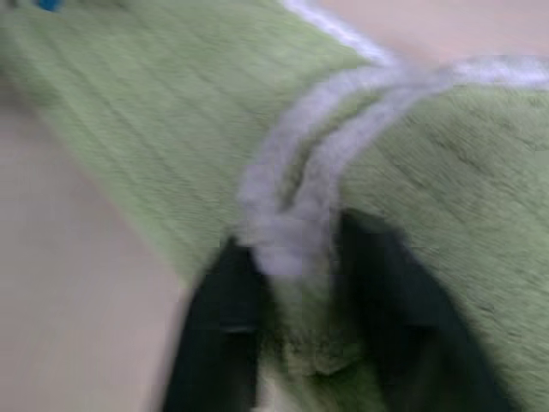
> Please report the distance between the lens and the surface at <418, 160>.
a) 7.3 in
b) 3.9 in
b
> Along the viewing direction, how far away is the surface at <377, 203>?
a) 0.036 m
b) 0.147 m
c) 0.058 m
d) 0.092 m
d
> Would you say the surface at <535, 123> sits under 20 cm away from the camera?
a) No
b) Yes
b
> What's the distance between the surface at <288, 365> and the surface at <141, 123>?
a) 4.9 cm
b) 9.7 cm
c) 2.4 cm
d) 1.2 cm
b
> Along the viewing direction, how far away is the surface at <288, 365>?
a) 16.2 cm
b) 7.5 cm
b
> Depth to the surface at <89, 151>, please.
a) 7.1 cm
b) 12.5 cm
b
